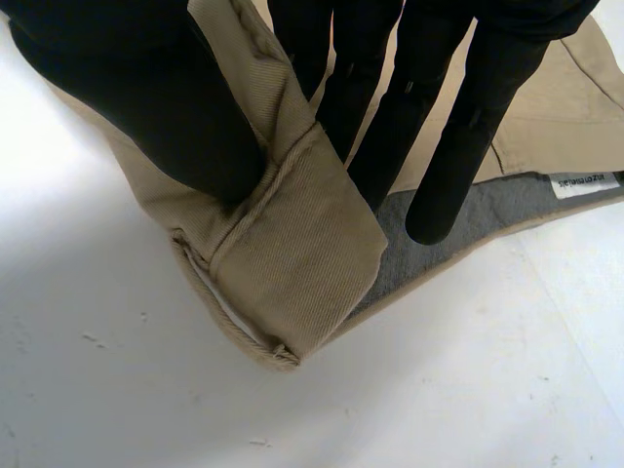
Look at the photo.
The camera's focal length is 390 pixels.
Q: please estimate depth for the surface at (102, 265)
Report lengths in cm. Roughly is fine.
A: Approximately 13 cm.
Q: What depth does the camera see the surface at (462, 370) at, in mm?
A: Approximately 175 mm.
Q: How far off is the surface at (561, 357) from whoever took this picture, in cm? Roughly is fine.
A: Approximately 20 cm.
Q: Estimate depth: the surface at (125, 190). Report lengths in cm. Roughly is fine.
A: Approximately 14 cm.
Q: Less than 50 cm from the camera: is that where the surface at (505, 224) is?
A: Yes.
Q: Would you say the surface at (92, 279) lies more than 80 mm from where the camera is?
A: Yes.
